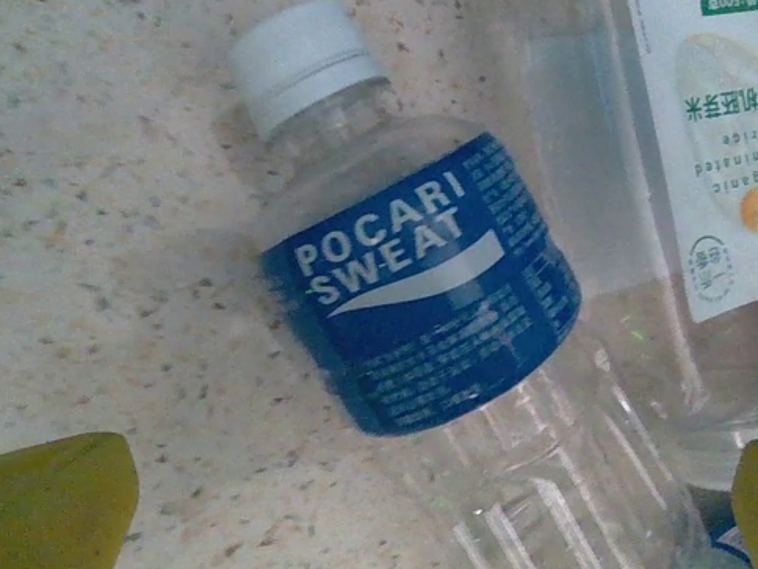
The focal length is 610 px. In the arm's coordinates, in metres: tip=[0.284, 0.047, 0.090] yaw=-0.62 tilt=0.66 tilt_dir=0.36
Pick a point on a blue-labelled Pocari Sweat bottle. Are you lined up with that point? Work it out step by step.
Blue-labelled Pocari Sweat bottle: pixel (411, 282)
Where the gripper would land if it went straight down: (370, 423)
Gap right in the image ≈ 0.004 m
Gap up in the image ≈ 0.027 m
Image right, in the arm's axes = (cos(yaw), sin(yaw)) = (cos(-0.62), sin(-0.62)) = (0.814, -0.581)
Image up, in the arm's axes = (-sin(yaw), cos(yaw)) = (0.581, 0.814)
Move = gap right * image right + gap up * image up = 0.004 * (0.814, -0.581) + 0.027 * (0.581, 0.814) = (0.019, 0.020) m
Target = tip + move = (0.284, 0.047) + (0.019, 0.020) = (0.303, 0.067) m
Distance to move = sqrt(0.019^2 + 0.020^2) = 0.028 m
Lined up (within 0.02 m)? 0.028 >= 0.02, so no
